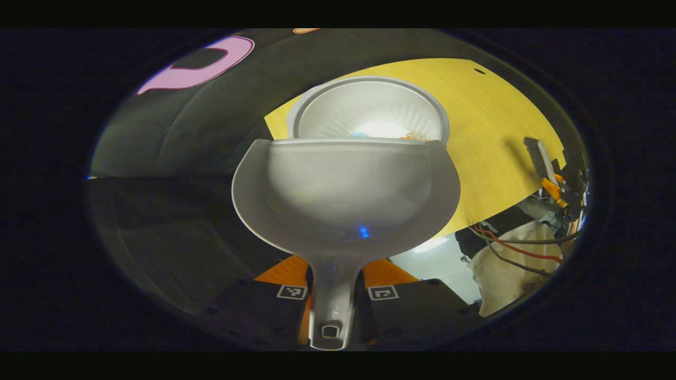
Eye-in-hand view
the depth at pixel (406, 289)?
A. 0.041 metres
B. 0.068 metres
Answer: B
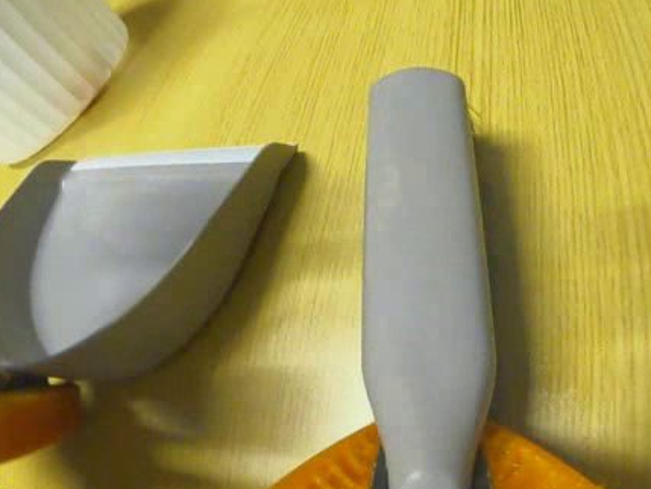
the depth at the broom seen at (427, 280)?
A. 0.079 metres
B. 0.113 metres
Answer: B
